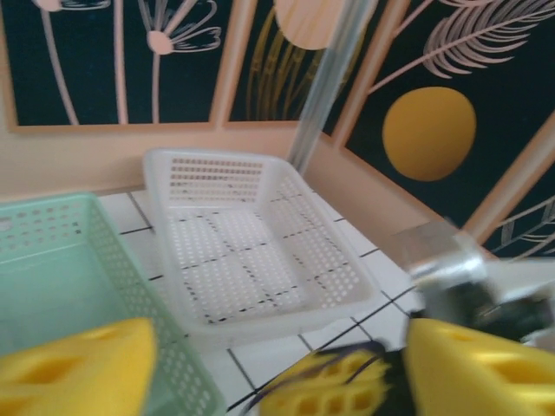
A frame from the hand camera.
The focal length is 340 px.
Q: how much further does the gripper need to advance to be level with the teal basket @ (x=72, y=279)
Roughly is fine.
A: 0.28 m.
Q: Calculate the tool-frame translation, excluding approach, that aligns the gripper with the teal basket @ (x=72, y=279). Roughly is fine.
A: Left by 0.26 m and down by 0.20 m.
